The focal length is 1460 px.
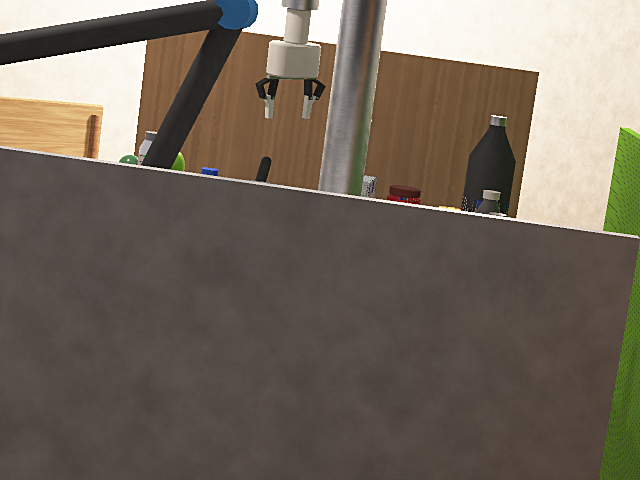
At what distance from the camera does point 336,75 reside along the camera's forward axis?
2.19 meters

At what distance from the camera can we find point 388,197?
9.081 ft

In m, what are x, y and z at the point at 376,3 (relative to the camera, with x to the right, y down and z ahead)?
(0.084, -0.350, 2.159)

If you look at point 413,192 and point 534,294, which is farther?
point 413,192

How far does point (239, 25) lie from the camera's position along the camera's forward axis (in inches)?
88.03

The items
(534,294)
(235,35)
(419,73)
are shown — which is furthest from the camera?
(419,73)

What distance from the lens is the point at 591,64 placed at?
6161 millimetres

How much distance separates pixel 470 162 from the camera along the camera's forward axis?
2719 mm

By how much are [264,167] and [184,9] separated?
0.76 m

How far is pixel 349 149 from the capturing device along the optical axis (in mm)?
2188

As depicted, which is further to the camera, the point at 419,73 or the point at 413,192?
the point at 419,73

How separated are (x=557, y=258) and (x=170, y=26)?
0.86 meters

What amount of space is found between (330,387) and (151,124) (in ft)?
5.35

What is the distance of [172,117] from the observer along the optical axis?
228.5 cm

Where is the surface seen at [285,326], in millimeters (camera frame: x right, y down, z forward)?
(-38, 96, 1626)

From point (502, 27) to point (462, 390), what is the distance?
14.541 feet

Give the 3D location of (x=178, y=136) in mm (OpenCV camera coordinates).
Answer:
(-222, -162, 2292)

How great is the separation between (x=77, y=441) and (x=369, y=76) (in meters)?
0.78

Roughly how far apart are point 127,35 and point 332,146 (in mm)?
351

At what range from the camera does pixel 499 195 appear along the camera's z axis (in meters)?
2.61

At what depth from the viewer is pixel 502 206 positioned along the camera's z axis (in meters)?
2.71

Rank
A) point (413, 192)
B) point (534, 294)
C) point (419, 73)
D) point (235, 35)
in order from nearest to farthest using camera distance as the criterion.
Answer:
point (534, 294), point (235, 35), point (413, 192), point (419, 73)
